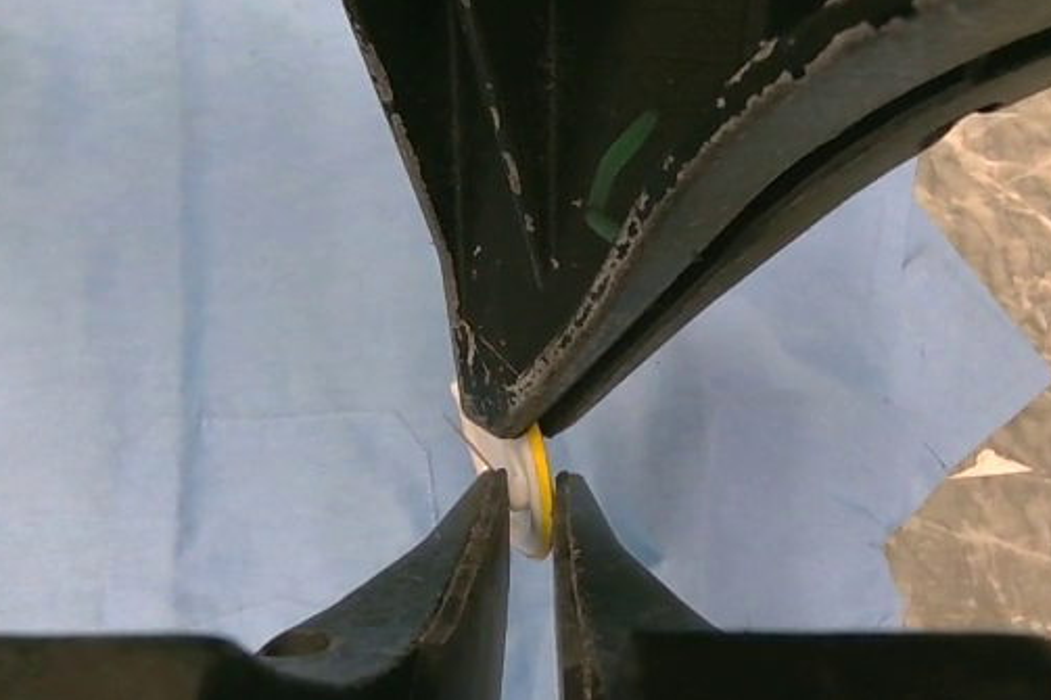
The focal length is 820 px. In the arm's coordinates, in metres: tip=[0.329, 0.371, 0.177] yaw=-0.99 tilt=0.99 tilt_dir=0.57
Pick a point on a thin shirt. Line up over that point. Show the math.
Thin shirt: pixel (145, 270)
Going straight down, the gripper lands at: (541, 487)
Gap right in the picture ≈ -0.151 m
Gap up in the picture ≈ 0.081 m
Picture right, in the arm's axes = (cos(yaw), sin(yaw)) = (cos(-0.99), sin(-0.99)) = (0.549, -0.836)
Picture up, in the arm's axes = (-sin(yaw), cos(yaw)) = (0.836, 0.549)
Move = gap right × picture right + gap up × picture up = -0.151 × (0.549, -0.836) + 0.081 × (0.836, 0.549) = (-0.015, 0.171) m
New position = tip + move = (0.329, 0.371) + (-0.015, 0.171) = (0.314, 0.542) m
Length of the move = √((-0.015)² + 0.171²) = 0.172 m
Lined up already (within 0.02 m)? 0.172 ≥ 0.02, so no
